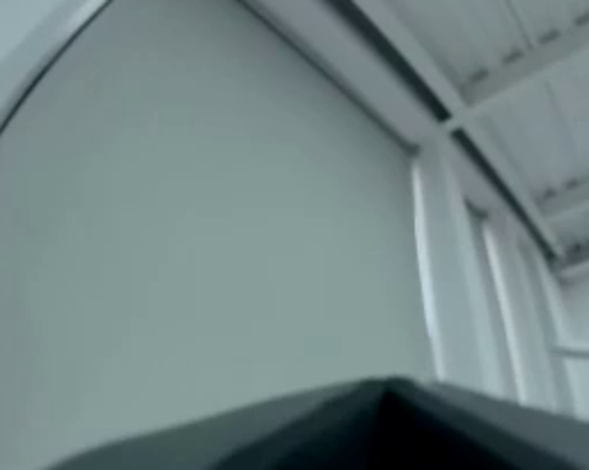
Query: depth from camera for the surface at (154,294)
Result: 66.3 centimeters
Query: I want to know how far the surface at (283,65) is from the camera.
Result: 121.8 centimeters
Query: For this image, determine the depth of the surface at (560,173).
Result: 224.1 centimeters
Query: At what distance from the camera does the surface at (569,322) appear?
Result: 309.0 centimeters
Query: Guess how far the surface at (191,58) is from the lens.
Result: 91.1 centimeters
Query: What's the spatial distance between the surface at (560,173) and the surface at (331,248)?
Result: 240.4 centimeters
